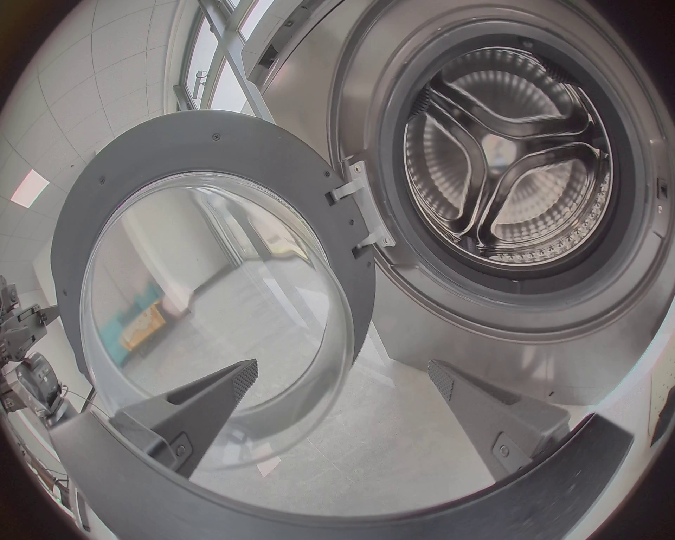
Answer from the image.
Question: Which is nearer in depth, the door at <210, 147> or pixel <430, 225>?
Answer: The door at <210, 147>

Question: I want to know how far pixel <393, 346> is from the camera. (in cm) No need to be exact.
Answer: 45 cm

Question: How far is pixel <498, 317> from where the picture was taken? (in cm) No need to be exact.
Answer: 21 cm

Question: is pixel <373, 431> behind pixel <406, 192> depth-wise
Answer: Yes

Question: Give me the depth of pixel <389, 322>. (in cm) No need to be exact.
Answer: 39 cm

Question: How far does pixel <389, 110> lie from the point of view of this shot? (in cm) No need to be exact.
Answer: 15 cm

